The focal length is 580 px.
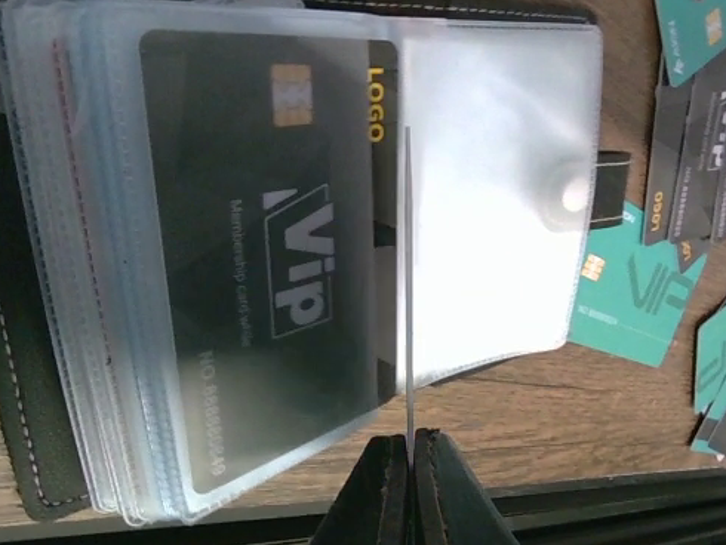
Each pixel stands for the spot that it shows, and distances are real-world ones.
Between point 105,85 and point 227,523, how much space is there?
117 mm

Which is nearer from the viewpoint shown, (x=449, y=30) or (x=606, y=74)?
(x=449, y=30)

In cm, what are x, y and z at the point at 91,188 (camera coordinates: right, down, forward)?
(-4.3, -1.3, 9.4)

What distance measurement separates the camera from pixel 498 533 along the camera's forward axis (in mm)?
62

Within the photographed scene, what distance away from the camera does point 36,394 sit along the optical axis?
0.373 ft

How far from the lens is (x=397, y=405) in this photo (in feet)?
0.56

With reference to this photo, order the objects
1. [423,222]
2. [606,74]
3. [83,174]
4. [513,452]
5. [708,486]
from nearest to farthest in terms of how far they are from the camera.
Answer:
[83,174], [423,222], [606,74], [513,452], [708,486]

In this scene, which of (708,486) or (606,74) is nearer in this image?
(606,74)

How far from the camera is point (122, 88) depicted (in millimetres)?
89

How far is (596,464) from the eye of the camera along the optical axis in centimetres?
24.4

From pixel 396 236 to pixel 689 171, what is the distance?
0.462 feet

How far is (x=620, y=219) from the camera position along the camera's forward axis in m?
0.17

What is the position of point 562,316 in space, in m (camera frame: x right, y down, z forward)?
(0.061, 0.013, 0.174)

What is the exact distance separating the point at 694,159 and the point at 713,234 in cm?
4.1

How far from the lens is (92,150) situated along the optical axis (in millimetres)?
92

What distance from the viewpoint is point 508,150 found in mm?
146

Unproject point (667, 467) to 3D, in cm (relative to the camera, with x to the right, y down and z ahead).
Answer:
(15.4, 9.9, 28.4)

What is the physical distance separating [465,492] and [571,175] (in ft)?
0.35

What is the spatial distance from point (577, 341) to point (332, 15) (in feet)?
0.49

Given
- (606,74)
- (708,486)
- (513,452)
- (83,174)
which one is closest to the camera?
(83,174)

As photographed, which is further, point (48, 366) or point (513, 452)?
point (513, 452)

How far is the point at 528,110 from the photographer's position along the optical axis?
14.4 centimetres

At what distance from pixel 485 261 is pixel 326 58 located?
7.1 centimetres
